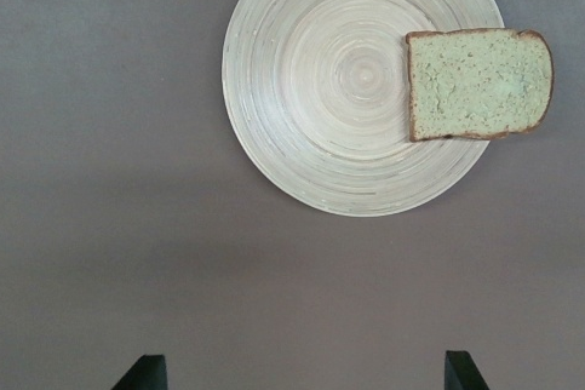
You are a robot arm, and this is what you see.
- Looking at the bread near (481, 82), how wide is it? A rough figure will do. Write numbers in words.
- fourteen centimetres
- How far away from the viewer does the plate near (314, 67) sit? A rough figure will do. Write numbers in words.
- fifty-two centimetres
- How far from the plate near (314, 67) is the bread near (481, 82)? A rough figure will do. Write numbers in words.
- eighteen centimetres
